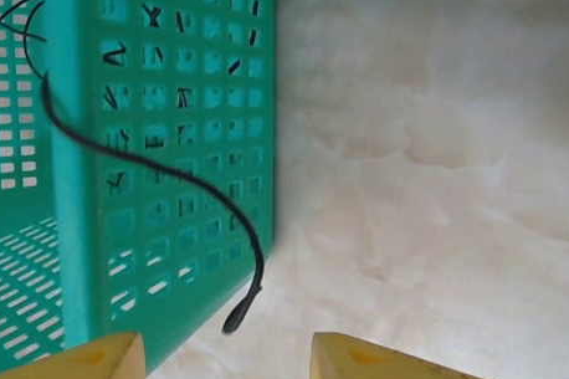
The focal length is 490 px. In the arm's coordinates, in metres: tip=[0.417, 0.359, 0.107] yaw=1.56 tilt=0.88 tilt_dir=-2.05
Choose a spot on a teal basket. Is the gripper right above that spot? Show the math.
Teal basket: at (27, 246)
Spot straight below the gripper: (436, 262)
Offset right in the picture ≈ -0.213 m
Offset up in the picture ≈ -0.025 m (measured in the arm's xy plane; from this camera angle, the point appears above the landing spot)
Picture right, in the arm's axes = (cos(yaw), sin(yaw)) = (cos(1.56), sin(1.56)) = (0.011, 1.000)
Picture up, in the arm's axes = (-sin(yaw), cos(yaw)) = (-1.000, 0.011)
Move = offset right · picture right + offset up · picture up = -0.213 · (0.011, 1.000) + (-0.025) · (-1.000, 0.011) = (0.023, -0.213) m
Target = tip + move = (0.417, 0.359) + (0.023, -0.213) = (0.440, 0.146) m
Distance to move = √(0.023² + (-0.213)²) = 0.214 m
Lined up (within 0.02 m)? 0.214 ≥ 0.02, so no
